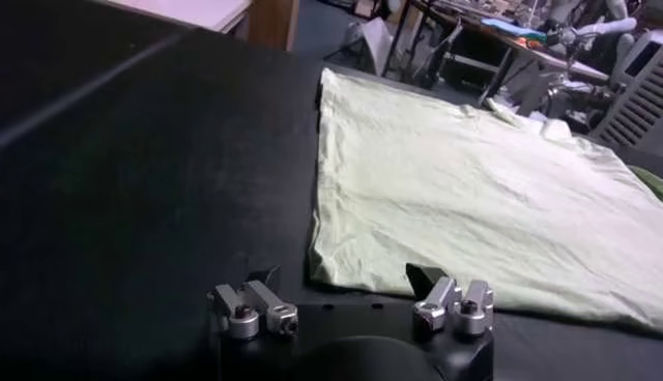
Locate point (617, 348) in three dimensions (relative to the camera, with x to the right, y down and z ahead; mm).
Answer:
(225, 123, 266)

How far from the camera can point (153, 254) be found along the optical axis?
0.223 metres

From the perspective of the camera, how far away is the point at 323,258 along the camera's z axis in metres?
0.245

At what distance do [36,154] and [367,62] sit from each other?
3371 millimetres

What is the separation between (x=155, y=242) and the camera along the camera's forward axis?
23.0 cm

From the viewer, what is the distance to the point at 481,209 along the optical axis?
35.9cm

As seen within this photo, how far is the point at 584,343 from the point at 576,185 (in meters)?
0.296

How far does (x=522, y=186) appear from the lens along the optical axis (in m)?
0.432

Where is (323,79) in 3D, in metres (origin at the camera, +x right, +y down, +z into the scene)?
(-0.013, -0.175, 0.530)

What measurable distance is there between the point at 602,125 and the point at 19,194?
186.7 centimetres

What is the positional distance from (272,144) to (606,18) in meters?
2.957

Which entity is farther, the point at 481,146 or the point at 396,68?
the point at 396,68

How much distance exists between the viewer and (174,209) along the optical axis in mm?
258

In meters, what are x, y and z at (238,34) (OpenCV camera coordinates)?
(-0.307, -0.515, 1.111)

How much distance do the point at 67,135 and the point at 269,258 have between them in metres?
0.212

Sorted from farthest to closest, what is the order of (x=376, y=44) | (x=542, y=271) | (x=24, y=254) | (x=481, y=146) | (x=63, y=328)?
(x=376, y=44)
(x=481, y=146)
(x=542, y=271)
(x=24, y=254)
(x=63, y=328)

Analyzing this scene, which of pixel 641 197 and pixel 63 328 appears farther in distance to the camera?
pixel 641 197

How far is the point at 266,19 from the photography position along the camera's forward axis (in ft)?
3.508

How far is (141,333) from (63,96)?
0.280 m

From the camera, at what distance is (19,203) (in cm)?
22.5

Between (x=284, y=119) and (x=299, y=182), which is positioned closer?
(x=299, y=182)

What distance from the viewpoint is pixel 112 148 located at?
29.2cm

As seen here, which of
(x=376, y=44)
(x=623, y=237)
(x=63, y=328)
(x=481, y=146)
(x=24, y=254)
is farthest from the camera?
(x=376, y=44)
